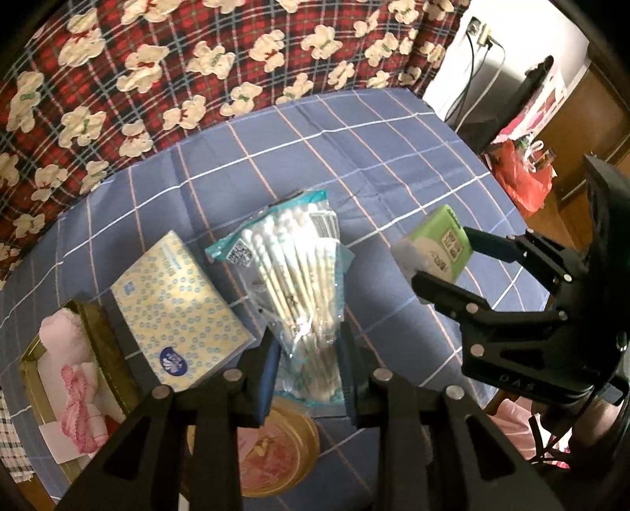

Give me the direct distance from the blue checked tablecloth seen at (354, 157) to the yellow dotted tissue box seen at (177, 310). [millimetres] 313 mm
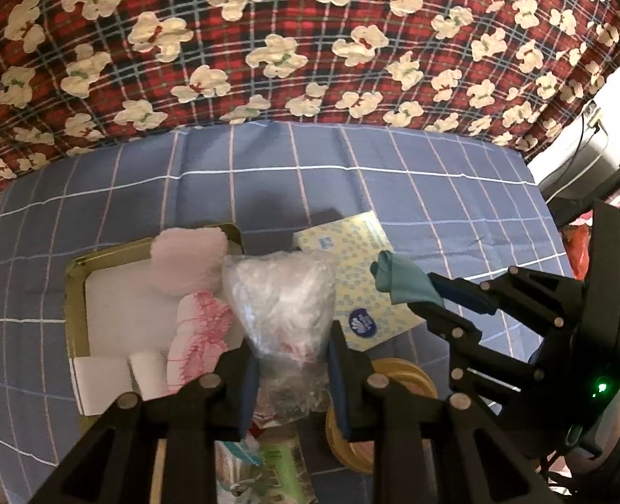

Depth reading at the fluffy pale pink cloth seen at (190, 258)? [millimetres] 228 mm
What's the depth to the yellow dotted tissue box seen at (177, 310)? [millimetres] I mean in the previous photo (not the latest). 181 mm
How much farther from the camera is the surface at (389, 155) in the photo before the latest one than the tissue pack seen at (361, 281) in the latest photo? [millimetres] 92 mm
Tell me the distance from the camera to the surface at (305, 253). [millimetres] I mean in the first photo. 102 mm
